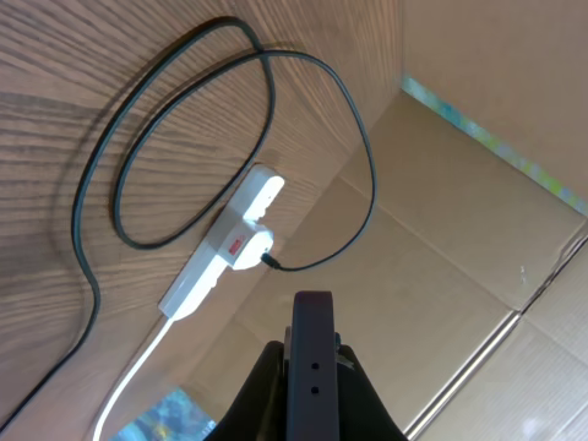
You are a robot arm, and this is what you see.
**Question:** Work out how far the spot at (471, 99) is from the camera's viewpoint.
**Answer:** about 60.6 cm

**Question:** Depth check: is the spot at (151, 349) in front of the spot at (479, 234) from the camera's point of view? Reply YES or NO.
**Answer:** YES

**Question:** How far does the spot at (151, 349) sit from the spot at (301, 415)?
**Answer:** about 48.5 cm

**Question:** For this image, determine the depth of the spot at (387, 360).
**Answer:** about 77.5 cm

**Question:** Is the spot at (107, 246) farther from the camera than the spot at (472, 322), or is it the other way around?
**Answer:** the spot at (472, 322)

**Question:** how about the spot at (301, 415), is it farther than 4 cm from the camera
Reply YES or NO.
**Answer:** YES

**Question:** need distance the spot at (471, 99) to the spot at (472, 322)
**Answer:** about 40.6 cm

